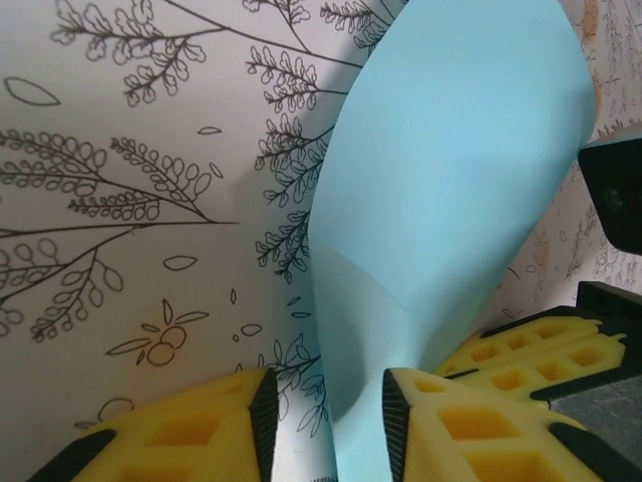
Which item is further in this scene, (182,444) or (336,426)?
(336,426)

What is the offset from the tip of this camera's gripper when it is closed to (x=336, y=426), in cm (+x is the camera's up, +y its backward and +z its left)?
(-1.8, -1.7, -0.2)

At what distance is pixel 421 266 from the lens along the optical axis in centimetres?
11.9

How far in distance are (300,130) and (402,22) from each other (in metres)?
0.042

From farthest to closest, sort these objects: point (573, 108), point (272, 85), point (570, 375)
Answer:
point (573, 108) > point (570, 375) > point (272, 85)

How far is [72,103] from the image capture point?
0.065 metres

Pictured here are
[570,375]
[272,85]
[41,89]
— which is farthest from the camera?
[570,375]

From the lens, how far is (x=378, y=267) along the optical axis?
0.362 ft

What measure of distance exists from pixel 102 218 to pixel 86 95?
2.1 cm

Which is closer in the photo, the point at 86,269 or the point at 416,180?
the point at 86,269

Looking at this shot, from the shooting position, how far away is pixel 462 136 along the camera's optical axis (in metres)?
0.119

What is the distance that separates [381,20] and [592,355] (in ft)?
0.383

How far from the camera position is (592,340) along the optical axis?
4.82 inches

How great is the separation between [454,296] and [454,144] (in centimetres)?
5.1

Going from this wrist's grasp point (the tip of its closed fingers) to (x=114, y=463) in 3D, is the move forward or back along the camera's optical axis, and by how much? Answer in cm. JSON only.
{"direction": "back", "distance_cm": 3.8}

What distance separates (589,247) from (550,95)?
128mm

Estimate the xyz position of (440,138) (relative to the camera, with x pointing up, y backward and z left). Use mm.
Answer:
(30, -114, -34)

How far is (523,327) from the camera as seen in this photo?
0.479 feet

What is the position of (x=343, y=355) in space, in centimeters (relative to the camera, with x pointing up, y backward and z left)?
(-3.1, -10.7, -0.5)

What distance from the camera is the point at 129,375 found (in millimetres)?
75

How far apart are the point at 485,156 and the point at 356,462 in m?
0.103

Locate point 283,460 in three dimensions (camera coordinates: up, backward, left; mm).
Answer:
(-57, -102, 11)

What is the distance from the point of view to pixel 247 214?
0.287 ft

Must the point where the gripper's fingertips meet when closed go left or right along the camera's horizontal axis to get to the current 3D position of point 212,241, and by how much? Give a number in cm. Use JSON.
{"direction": "left", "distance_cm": 2.6}

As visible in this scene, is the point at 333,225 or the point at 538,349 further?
the point at 538,349

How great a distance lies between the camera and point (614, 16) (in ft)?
0.693

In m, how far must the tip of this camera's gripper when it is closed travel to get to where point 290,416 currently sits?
0.017
